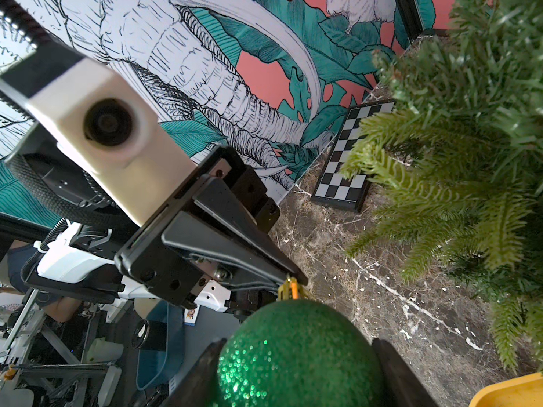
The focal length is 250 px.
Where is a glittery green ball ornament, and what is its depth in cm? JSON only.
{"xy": [299, 373], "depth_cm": 6.4}
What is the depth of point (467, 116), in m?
0.145
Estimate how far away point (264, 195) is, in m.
0.186
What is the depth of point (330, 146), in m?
0.739
